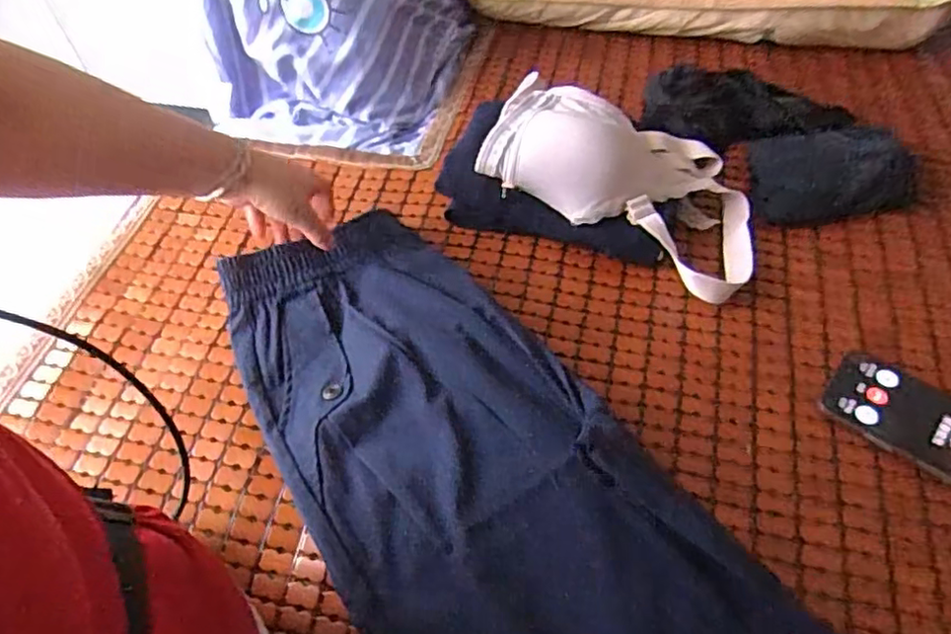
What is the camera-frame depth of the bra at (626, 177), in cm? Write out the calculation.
Edge pixels: (501, 109), (753, 250)
True size across the line of sight ≈ 28.7 cm
Size in the image = √((753 − 501)² + (250 − 109)²) = 289 px
Focal length ≈ 620 px
Distance from the camera = focal length × true size ÷ size in the image = 620 × 28.7 ÷ 289 = 61.6 cm
